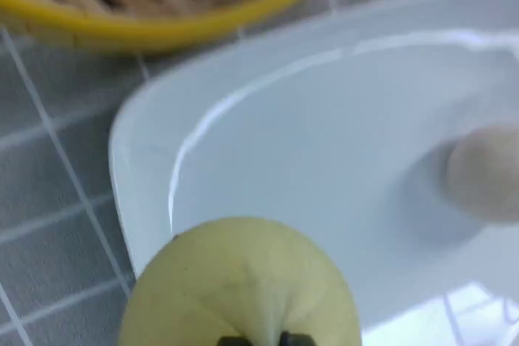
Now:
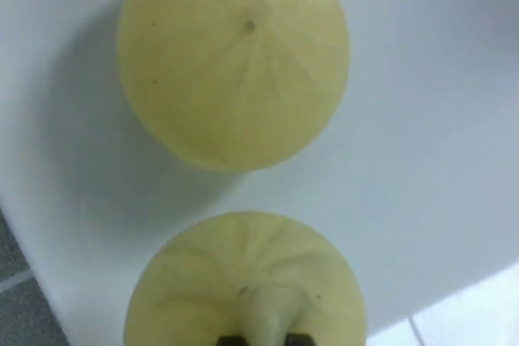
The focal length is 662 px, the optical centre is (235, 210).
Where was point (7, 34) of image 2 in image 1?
[159, 218]
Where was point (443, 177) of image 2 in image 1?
[390, 300]
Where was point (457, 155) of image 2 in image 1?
[398, 288]
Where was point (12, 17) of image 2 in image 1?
[163, 208]
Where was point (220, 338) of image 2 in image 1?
on the gripper
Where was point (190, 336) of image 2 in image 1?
moved
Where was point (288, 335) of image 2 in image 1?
on the gripper
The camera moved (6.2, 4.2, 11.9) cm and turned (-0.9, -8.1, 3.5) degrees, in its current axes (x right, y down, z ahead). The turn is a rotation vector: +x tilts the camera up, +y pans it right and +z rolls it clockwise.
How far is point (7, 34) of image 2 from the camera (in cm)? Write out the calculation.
Match in image 1: (159, 218)
Lens distortion: small
Corrected for the turn = (159, 218) rotated by (0.9, 8.1, -3.5) degrees = (253, 209)
Shift in x = 253 - 7 = 246 px
Pixels from centre = 253 - 235 = 18 px
Depth = (focal length * move right - pixels from centre * move ahead) / shift = (662 * 6.2 - 18 * 11.9) / 246 = (4104.4 - 214.2) / 246 = 3890.2 / 246 = 15.8 cm
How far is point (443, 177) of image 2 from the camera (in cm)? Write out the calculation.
Match in image 1: (390, 300)
Lens distortion: small
Corrected for the turn = (390, 300) rotated by (0.9, 8.1, -3.5) degrees = (498, 280)
Shift in y = 280 - 177 = 103 px
Pixels from centre = 280 - 210 = 70 px
Depth = (focal length * move down - pixels from centre * move ahead) / shift = (662 * 4.2 - 70 * 11.9) / 103 = (2780.4 - 833) / 103 = 1947.4 / 103 = 18.9 cm
